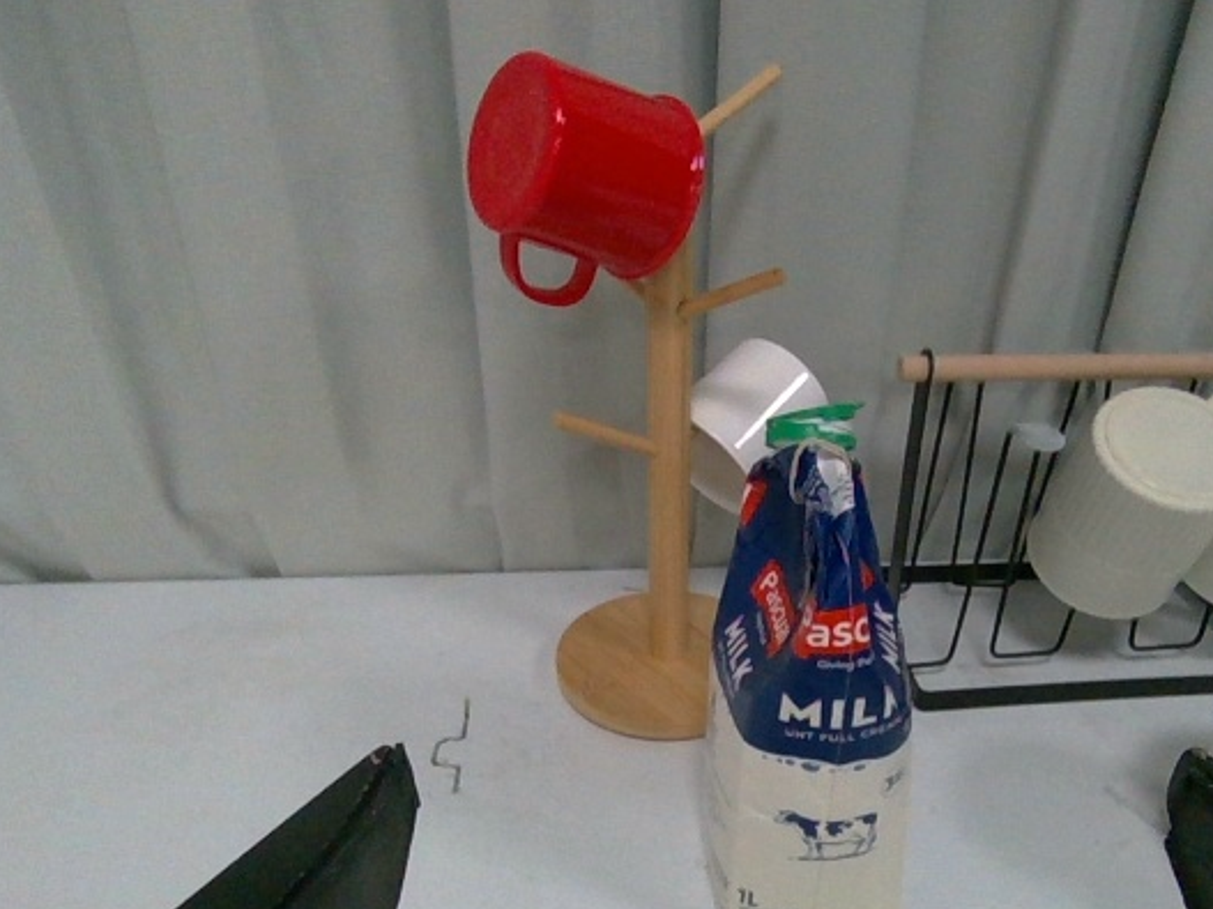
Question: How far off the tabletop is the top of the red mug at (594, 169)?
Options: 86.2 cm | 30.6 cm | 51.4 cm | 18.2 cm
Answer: 30.6 cm

